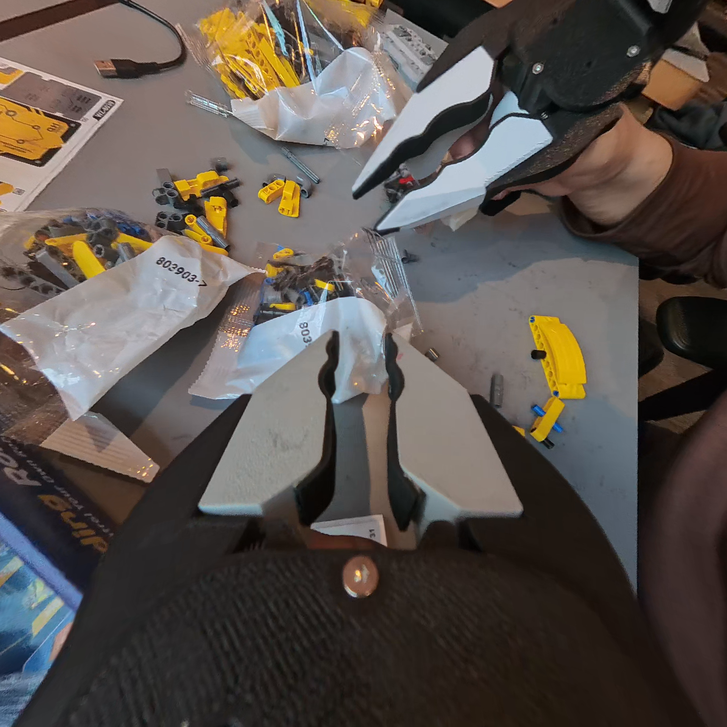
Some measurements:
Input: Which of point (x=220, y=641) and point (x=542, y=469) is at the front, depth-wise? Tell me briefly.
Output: Depth-wise, of point (x=220, y=641) and point (x=542, y=469), the nearer is point (x=220, y=641).
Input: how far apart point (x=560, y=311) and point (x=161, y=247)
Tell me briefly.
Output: The straight-line distance between point (x=560, y=311) and point (x=161, y=247) is 30.4 centimetres.
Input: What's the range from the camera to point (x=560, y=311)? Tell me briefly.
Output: Along the camera's viewing axis, point (x=560, y=311) is 27.2 centimetres out.
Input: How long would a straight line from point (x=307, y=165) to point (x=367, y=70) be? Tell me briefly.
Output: Point (x=367, y=70) lies at a distance from point (x=307, y=165) of about 8.3 centimetres.
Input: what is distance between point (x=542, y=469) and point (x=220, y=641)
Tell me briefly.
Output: The estimated distance from point (x=220, y=641) to point (x=542, y=469) is 7.0 centimetres.
